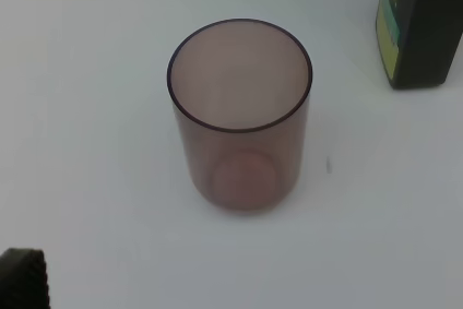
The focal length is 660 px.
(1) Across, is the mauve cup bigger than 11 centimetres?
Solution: No.
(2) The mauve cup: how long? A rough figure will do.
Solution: 11 centimetres.
